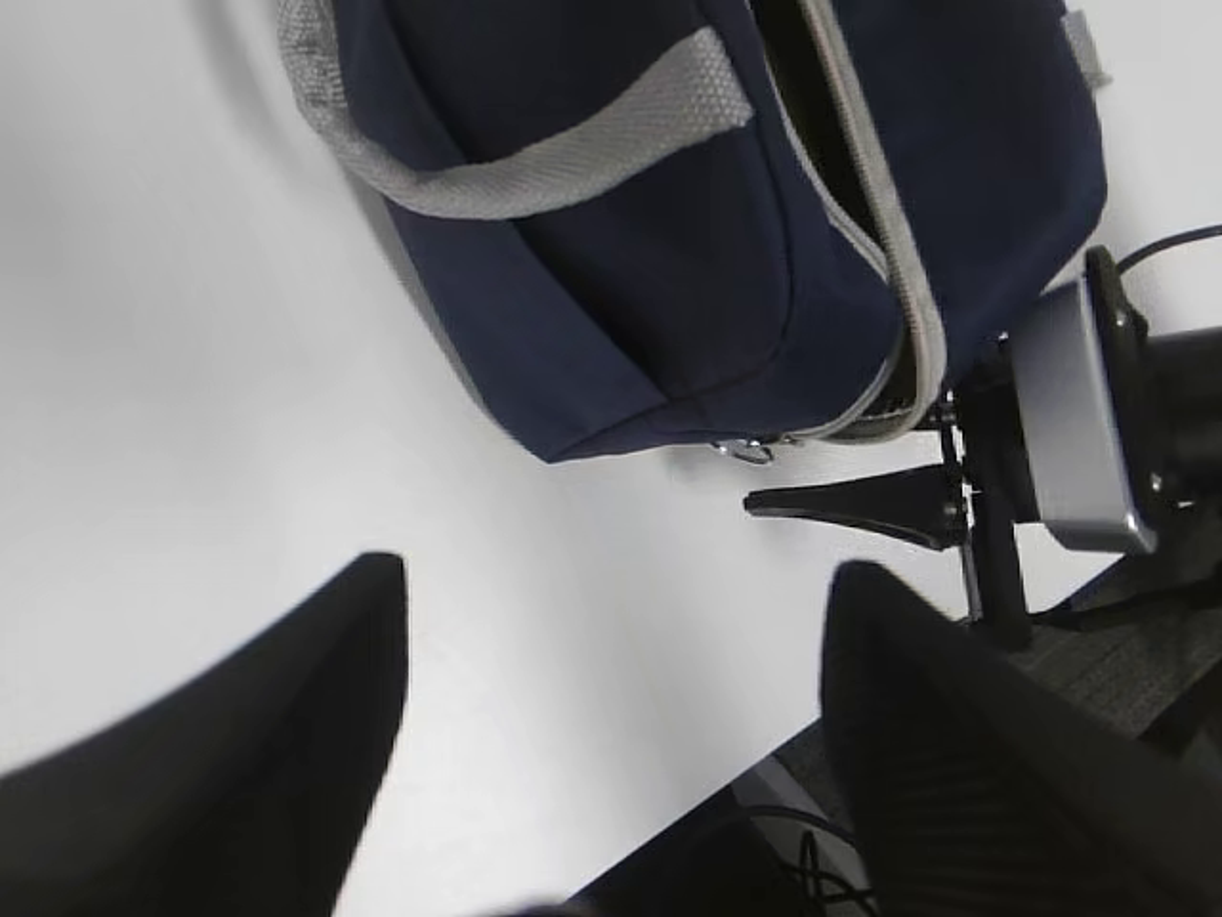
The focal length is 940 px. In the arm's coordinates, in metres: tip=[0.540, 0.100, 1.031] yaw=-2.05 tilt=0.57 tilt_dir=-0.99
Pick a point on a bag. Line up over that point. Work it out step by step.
Bag: at (694, 220)
Spot straight below the gripper: (415, 582)
Error right in the picture ≈ 0.042 m
Error up in the picture ≈ 0.091 m
Picture right, in the arm's axes = (cos(yaw), sin(yaw)) = (cos(-2.05), sin(-2.05)) = (-0.461, -0.887)
Picture up, in the arm's axes = (-sin(yaw), cos(yaw)) = (0.887, -0.461)
Move = error right × picture right + error up × picture up = 0.042 × (-0.461, -0.887) + 0.091 × (0.887, -0.461) = (0.061, -0.079) m
Target = tip + move = (0.540, 0.100) + (0.061, -0.079) = (0.601, 0.021) m
Distance to move = √(0.061² + (-0.079)²) = 0.100 m
Lined up before the move (within 0.02 m)? 0.100 ≥ 0.02, so no
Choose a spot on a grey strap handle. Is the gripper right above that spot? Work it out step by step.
Grey strap handle: at (684, 100)
Spot straight below the gripper: (415, 582)
Error right in the picture ≈ 0.030 m
Error up in the picture ≈ 0.108 m
Picture right, in the arm's axes = (cos(yaw), sin(yaw)) = (cos(-2.05), sin(-2.05)) = (-0.461, -0.887)
Picture up, in the arm's axes = (-sin(yaw), cos(yaw)) = (0.887, -0.461)
Move = error right × picture right + error up × picture up = 0.030 × (-0.461, -0.887) + 0.108 × (0.887, -0.461) = (0.082, -0.076) m
Target = tip + move = (0.540, 0.100) + (0.082, -0.076) = (0.622, 0.024) m
Distance to move = √(0.082² + (-0.076)²) = 0.112 m
Lined up (within 0.02 m)? 0.112 ≥ 0.02, so no
